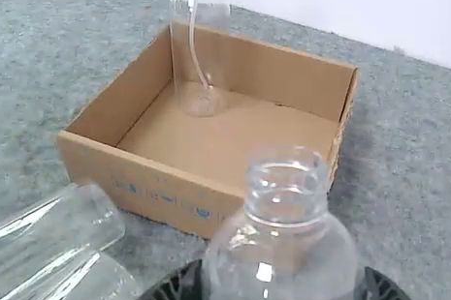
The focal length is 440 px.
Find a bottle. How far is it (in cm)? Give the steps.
Pixel: (282, 273)
Edge pixels: (203, 284), (363, 284)
Size in the image = 363 − 203 = 160 px
Real size ≈ 4.5 cm
Depth = focal length × real size ÷ size in the image = 440 × 4.5 ÷ 160 = 12.4 cm
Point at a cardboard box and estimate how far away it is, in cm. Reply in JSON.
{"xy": [148, 165], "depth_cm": 25.2}
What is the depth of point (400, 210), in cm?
30.2
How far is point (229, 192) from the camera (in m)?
0.244
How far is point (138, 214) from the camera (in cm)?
28.2
